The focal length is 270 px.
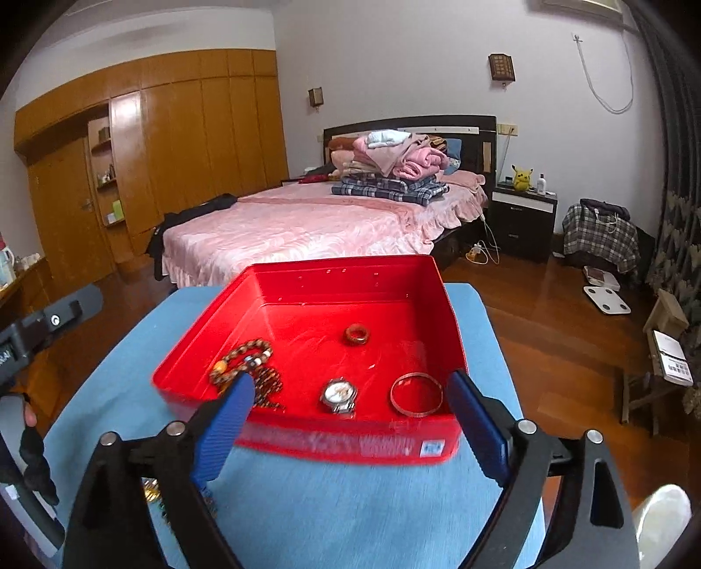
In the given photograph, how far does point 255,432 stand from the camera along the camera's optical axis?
0.166 m

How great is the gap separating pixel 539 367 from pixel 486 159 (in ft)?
5.537

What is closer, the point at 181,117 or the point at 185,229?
the point at 185,229

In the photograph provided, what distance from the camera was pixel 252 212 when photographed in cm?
128.4

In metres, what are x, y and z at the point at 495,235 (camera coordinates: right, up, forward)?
(1.027, 0.448, 1.679)

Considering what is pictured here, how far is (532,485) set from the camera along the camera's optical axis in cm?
4.1

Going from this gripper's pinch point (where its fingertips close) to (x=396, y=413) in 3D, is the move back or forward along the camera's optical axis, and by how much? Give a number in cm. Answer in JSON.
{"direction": "forward", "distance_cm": 8.1}

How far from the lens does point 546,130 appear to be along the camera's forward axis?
1318 millimetres

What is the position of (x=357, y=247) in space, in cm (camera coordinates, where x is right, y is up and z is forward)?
(2.3, 17.5, 90.9)

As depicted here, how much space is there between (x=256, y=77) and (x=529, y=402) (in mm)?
4172

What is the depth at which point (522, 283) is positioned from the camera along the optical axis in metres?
1.343

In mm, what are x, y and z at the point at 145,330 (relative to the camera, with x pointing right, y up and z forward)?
(-345, -54, 355)

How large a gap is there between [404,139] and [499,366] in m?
1.239

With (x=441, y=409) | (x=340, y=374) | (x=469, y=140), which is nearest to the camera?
(x=441, y=409)

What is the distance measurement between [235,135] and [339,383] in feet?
11.647

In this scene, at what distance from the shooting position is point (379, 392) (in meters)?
0.233

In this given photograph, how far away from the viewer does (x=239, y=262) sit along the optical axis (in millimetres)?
696

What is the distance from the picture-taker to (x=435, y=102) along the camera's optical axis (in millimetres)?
1797

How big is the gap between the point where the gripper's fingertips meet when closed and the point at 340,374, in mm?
133

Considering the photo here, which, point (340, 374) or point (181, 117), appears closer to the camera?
point (340, 374)

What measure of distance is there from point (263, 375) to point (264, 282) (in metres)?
0.157

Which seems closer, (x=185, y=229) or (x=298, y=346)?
(x=298, y=346)

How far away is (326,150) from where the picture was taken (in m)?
2.800

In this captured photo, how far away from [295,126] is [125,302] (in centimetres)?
290.6

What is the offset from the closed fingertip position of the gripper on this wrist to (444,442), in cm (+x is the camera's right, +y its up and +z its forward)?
(5.8, -5.5, 1.7)

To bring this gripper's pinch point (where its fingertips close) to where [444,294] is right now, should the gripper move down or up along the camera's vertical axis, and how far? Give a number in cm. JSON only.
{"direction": "up", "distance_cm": 4.0}

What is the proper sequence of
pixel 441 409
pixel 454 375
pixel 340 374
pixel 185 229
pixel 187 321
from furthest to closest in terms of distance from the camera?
pixel 185 229 → pixel 187 321 → pixel 340 374 → pixel 441 409 → pixel 454 375
